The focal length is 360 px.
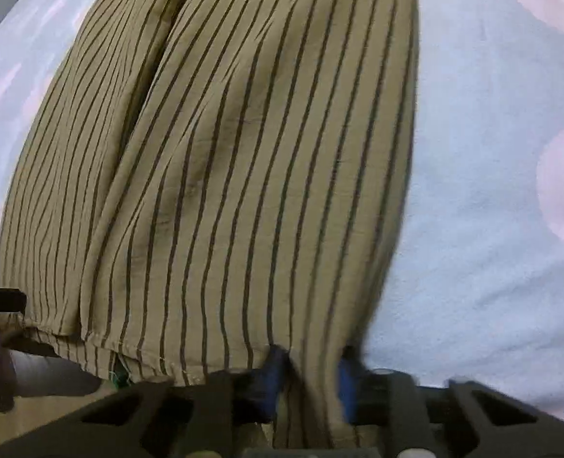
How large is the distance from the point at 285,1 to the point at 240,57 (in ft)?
0.18

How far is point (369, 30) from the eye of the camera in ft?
0.52

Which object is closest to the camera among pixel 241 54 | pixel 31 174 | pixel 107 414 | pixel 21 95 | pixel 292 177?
pixel 107 414

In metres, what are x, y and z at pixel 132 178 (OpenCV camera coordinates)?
(-0.086, -0.030, 0.195)

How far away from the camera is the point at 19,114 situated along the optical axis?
308 millimetres

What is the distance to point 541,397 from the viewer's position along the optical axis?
9.9 cm

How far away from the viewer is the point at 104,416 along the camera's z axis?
0.214ft

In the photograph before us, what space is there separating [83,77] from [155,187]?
17.8 cm

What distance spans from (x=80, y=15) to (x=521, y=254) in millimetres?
497

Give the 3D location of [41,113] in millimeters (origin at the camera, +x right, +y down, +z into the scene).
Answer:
(-225, -114, 274)

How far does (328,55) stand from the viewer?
157 mm

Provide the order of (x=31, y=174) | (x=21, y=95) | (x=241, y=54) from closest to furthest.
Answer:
(x=241, y=54) → (x=31, y=174) → (x=21, y=95)

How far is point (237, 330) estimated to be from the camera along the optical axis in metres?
0.14

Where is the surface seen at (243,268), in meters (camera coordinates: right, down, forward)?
(-0.015, 0.015, 0.144)

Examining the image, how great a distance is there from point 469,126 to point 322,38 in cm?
8.0

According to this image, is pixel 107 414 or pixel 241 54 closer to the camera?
pixel 107 414

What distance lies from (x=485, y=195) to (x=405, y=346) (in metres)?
0.07

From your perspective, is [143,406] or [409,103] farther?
[409,103]

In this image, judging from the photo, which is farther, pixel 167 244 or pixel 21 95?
pixel 21 95

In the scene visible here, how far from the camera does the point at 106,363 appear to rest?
0.524ft

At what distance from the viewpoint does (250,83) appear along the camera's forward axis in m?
0.16

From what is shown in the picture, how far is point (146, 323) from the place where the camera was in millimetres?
154

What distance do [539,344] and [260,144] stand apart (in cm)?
14.0
